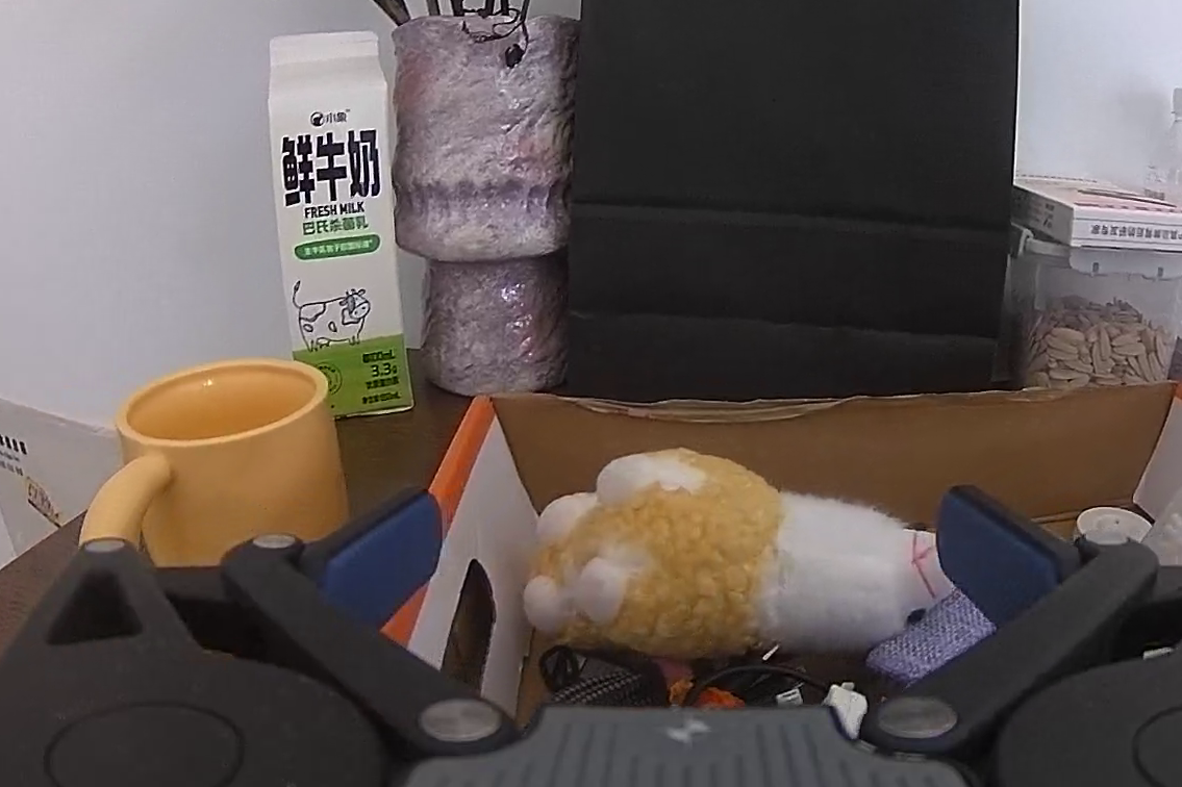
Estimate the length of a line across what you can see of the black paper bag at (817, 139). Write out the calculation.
Real size ≈ 25.0 cm
Edge pixels: (575, 131), (1014, 147)
Apparent size = sqrt((1014 - 575)^2 + (147 - 131)^2) = 439 px
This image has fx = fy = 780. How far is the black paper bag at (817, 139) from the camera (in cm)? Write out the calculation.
Distance = focal length * real size / apparent size = 780 * 25.0 / 439 = 44.4 cm
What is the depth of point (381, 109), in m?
0.416
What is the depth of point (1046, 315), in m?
0.426
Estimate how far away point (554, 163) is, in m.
0.460
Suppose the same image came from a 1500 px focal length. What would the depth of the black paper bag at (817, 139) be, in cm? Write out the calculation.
Distance = focal length * real size / apparent size = 1500 * 25.0 / 439 = 85.4 cm
